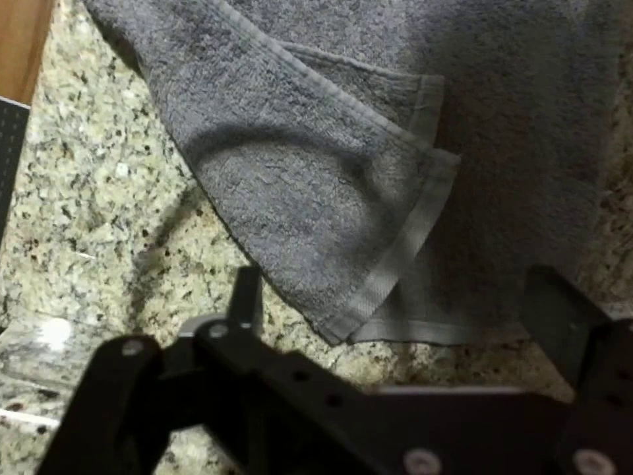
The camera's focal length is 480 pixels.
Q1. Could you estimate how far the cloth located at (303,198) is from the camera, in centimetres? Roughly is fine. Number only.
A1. 31

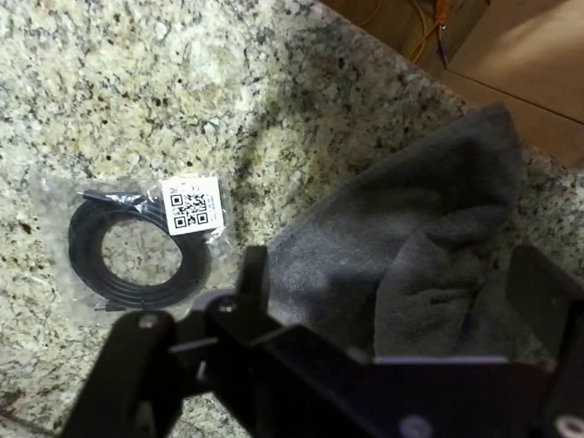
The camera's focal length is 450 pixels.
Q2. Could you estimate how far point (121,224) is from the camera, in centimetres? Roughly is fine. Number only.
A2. 45

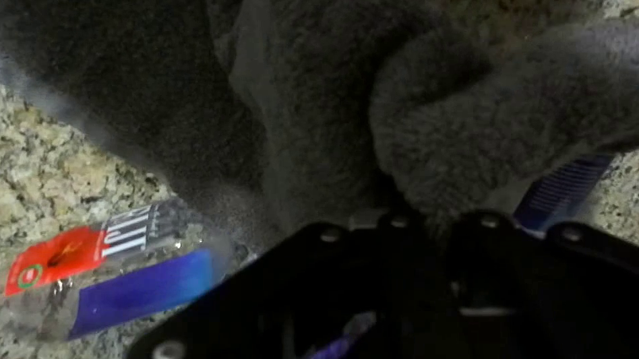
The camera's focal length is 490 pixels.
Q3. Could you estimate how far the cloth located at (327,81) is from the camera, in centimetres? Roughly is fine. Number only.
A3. 14

